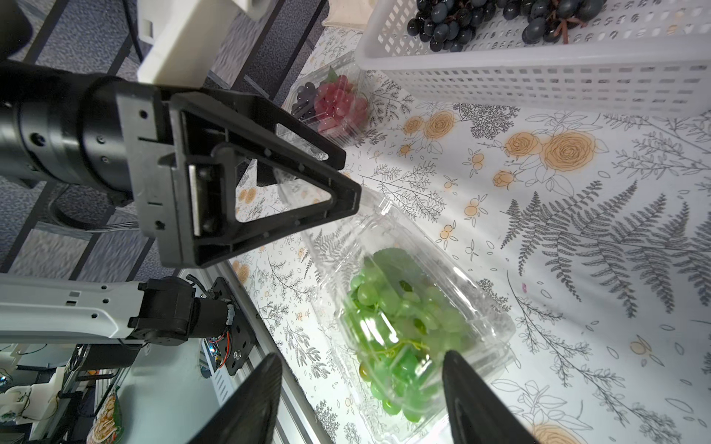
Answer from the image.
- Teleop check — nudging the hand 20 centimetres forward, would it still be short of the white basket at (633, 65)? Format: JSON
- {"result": false}
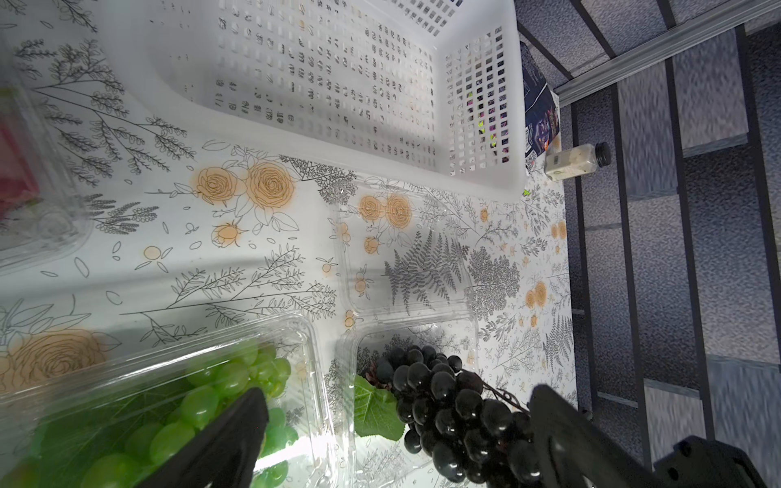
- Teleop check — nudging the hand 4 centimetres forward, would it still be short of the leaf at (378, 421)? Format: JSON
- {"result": true}
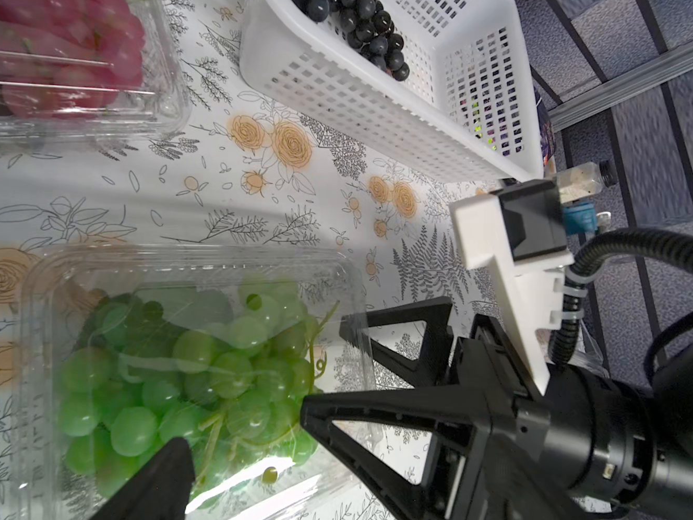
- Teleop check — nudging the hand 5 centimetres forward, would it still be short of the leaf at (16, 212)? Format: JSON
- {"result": true}
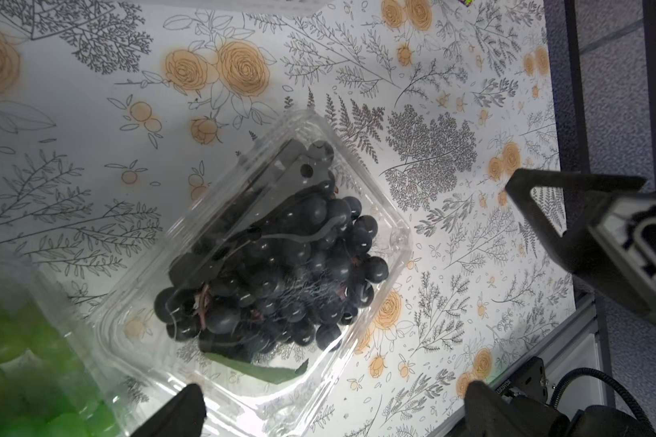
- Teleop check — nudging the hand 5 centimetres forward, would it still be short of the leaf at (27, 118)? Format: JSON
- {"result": true}
